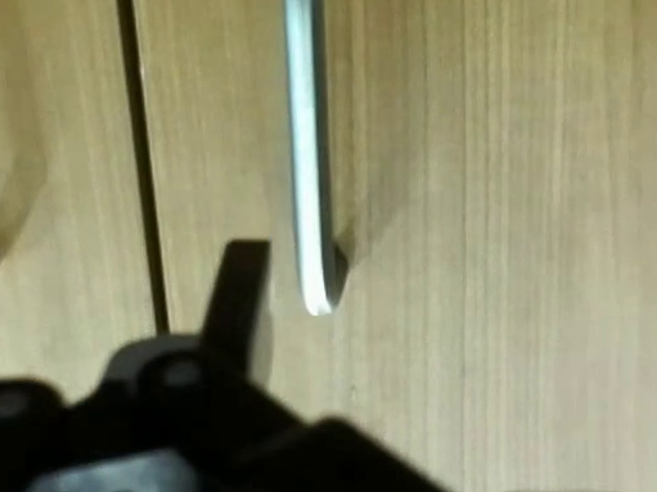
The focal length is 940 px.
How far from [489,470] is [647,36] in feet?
0.451

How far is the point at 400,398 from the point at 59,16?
0.480 ft

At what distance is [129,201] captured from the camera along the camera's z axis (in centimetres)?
27.2

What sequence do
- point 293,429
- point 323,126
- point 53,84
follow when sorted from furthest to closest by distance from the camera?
point 53,84
point 323,126
point 293,429

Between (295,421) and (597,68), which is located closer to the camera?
(295,421)

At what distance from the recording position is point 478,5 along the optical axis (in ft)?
0.775

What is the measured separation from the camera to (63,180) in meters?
0.272

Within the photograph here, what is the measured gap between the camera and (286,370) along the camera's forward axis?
0.286 metres

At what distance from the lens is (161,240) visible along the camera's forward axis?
27.5 centimetres

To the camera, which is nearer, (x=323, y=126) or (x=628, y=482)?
(x=323, y=126)

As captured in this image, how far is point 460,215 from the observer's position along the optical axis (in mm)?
259

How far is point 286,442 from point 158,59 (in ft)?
0.584

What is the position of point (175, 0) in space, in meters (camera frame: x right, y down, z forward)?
(-0.040, -0.065, 0.247)

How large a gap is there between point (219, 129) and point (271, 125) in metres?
0.015

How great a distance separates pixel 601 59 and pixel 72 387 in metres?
0.185

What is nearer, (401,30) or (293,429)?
(293,429)

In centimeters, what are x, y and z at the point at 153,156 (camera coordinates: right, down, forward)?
(-4.9, -2.5, 26.5)

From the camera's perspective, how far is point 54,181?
0.273 meters

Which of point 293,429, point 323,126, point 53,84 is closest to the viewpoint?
point 293,429

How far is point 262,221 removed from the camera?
0.268 meters

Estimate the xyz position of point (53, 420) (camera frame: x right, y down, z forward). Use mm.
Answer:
(-30, 19, 106)

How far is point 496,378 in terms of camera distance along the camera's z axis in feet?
0.911

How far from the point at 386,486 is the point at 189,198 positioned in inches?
7.42
